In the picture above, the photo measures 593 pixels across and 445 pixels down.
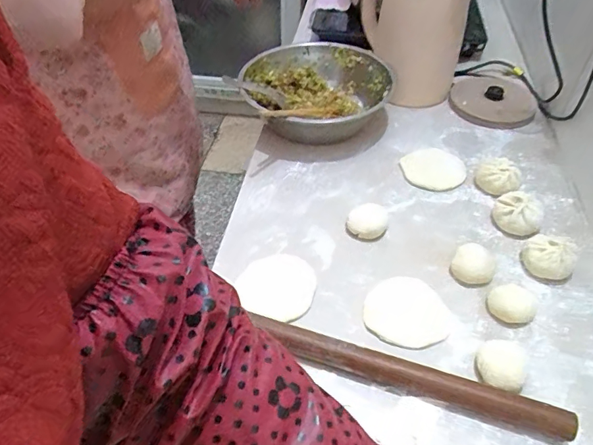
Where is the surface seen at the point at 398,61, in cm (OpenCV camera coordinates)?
(22.7, -35.8, 103.2)

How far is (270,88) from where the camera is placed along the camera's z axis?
0.85 meters

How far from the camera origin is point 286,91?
0.89 metres

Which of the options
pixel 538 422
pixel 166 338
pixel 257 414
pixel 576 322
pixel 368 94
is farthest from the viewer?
pixel 368 94

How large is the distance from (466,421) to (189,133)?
641mm

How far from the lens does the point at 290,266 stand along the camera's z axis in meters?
0.61

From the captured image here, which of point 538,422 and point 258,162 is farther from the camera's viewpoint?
point 258,162

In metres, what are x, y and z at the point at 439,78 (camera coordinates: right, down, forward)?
(0.306, -0.307, 0.990)

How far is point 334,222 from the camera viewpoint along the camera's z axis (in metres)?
0.67

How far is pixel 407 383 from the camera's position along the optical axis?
494 millimetres

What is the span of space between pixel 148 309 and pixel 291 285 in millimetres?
372

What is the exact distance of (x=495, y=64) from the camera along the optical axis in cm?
98.9

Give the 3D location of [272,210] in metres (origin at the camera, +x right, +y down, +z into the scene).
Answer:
(-0.035, -0.017, 0.694)

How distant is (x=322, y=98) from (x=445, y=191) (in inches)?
12.50

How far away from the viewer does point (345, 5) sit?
44.80 inches

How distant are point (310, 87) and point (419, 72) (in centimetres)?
27.2

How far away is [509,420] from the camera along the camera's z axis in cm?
47.0

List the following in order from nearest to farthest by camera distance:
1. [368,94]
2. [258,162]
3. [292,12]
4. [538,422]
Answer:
[538,422]
[258,162]
[368,94]
[292,12]

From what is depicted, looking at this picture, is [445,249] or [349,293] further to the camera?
[445,249]

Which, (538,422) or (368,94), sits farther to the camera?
(368,94)

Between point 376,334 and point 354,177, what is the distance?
280 mm

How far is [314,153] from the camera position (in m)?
0.81

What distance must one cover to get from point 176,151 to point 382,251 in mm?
386
